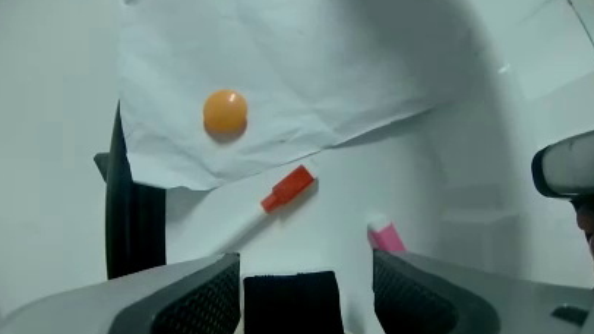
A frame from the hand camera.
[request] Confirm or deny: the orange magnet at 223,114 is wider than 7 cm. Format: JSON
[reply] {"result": false}
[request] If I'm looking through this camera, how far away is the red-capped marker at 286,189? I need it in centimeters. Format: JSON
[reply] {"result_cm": 13.0}
